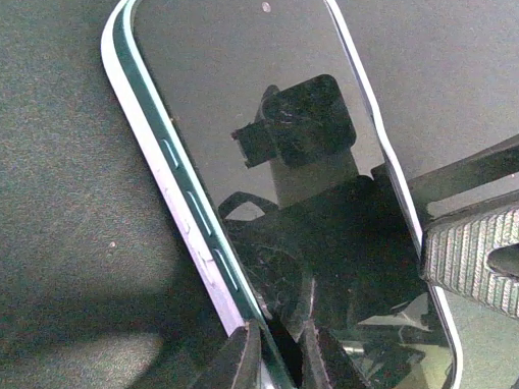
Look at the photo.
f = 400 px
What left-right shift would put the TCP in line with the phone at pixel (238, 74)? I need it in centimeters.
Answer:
left 1.1 cm
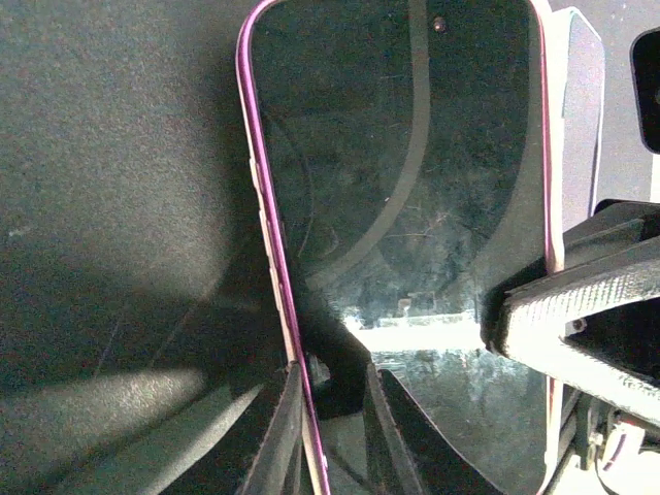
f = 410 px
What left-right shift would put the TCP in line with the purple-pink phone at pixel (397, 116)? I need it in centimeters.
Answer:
right 1.4 cm
